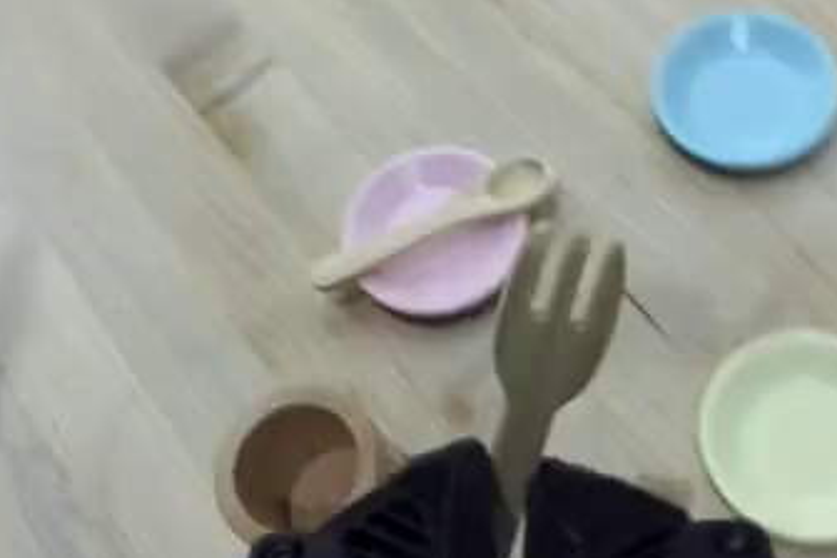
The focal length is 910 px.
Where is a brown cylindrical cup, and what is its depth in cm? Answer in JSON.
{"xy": [310, 454], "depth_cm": 34.2}
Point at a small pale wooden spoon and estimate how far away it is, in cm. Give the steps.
Pixel: (516, 190)
Edge pixels: (312, 267), (554, 172)
Span in pixels = √((554 - 312)² + (267 - 172)²) = 260 px
Real span ≈ 10.8 cm
Depth = focal length × real span / span in pixels = 910 × 10.8 / 260 = 37.8 cm
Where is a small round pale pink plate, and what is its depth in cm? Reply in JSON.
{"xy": [444, 277], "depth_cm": 38.0}
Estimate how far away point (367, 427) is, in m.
0.308
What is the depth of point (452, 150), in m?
0.395
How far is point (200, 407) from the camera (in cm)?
38.1
